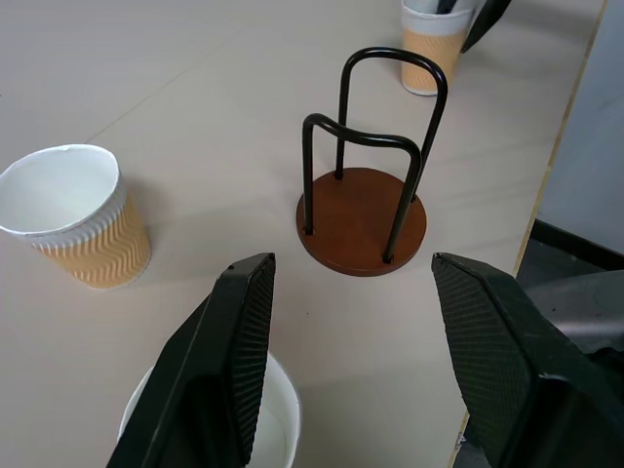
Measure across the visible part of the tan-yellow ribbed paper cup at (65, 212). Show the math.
Real size ≈ 9.8 cm
Endpoints: (40, 151), (97, 288)
Size in the image = sqrt((97 - 40)^2 + (288 - 151)^2) = 148 px
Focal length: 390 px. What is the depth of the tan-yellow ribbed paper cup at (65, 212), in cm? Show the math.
Depth = focal length * real size / size in the image = 390 * 9.8 / 148 = 25.8 cm
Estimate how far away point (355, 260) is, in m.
0.289
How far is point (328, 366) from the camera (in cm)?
25.5
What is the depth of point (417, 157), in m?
0.198
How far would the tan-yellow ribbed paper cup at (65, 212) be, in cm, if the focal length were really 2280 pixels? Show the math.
Depth = focal length * real size / size in the image = 2280 * 9.8 / 148 = 151.0 cm
